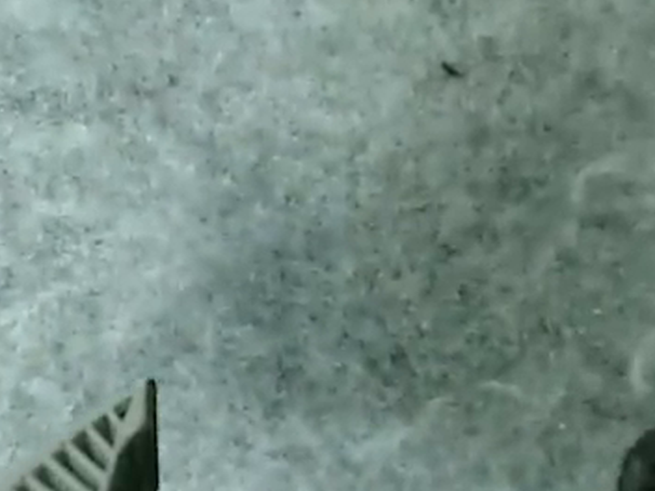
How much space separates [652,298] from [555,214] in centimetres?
2.2

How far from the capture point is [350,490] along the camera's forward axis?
5.77 inches

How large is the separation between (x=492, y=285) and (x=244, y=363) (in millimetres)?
44

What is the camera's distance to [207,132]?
0.468 ft

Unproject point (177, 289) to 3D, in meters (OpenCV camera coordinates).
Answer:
(-0.026, 0.008, 0.143)

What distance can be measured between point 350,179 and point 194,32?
0.119ft

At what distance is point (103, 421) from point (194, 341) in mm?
34

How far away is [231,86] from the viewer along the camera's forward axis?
0.469 ft

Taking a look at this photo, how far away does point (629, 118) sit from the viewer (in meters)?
0.15

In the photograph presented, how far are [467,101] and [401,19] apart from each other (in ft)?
0.06

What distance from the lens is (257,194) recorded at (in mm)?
144

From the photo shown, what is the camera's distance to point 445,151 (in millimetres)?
146

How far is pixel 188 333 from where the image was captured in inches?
5.65

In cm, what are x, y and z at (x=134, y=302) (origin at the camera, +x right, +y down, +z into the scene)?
(-3.3, 1.0, 14.3)

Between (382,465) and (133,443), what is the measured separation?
0.178 feet

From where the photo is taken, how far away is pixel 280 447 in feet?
0.48

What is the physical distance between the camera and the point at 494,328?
147 mm

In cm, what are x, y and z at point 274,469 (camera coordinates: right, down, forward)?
(-0.9, 3.9, 14.5)
